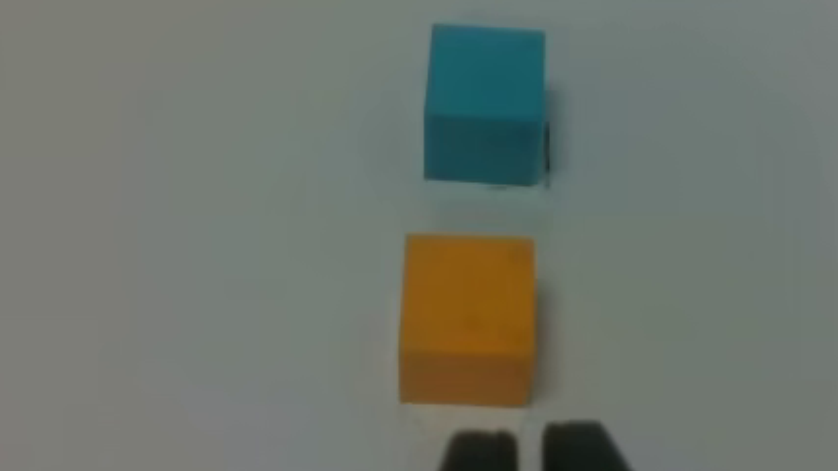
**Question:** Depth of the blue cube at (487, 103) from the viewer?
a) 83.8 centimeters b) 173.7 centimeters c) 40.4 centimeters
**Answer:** c

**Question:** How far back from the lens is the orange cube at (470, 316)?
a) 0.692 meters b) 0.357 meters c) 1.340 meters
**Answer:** b

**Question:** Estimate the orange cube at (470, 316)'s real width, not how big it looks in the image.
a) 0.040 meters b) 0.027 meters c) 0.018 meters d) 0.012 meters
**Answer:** a

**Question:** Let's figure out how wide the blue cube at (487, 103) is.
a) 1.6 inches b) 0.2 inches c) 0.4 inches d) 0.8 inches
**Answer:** a

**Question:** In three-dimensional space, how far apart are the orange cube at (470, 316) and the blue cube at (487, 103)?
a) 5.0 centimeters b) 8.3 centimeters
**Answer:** b

